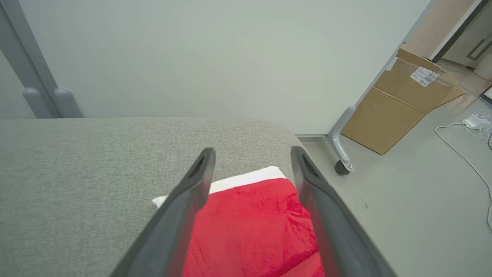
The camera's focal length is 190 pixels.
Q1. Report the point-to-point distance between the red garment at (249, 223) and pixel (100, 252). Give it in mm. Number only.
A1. 137

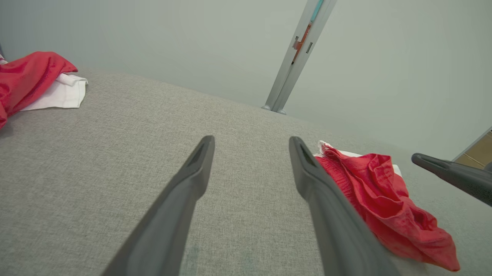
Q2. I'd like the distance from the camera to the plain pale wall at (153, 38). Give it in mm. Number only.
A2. 596

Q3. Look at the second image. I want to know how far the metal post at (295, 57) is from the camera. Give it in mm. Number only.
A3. 639

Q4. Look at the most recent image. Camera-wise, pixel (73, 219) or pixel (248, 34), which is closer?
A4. pixel (73, 219)

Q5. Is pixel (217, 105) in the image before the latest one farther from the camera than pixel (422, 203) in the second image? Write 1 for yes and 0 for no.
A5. 1

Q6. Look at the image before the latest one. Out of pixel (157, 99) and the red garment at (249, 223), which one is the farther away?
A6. pixel (157, 99)

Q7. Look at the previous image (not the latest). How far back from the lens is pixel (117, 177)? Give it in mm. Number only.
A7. 217

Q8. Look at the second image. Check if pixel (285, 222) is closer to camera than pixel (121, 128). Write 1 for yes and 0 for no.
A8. 1

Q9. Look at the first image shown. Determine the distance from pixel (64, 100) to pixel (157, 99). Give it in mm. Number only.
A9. 229

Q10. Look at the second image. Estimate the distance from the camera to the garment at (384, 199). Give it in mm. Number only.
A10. 191

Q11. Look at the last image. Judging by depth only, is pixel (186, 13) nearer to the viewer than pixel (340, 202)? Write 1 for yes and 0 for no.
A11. 0

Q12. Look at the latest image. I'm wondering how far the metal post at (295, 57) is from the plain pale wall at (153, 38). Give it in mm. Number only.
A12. 470

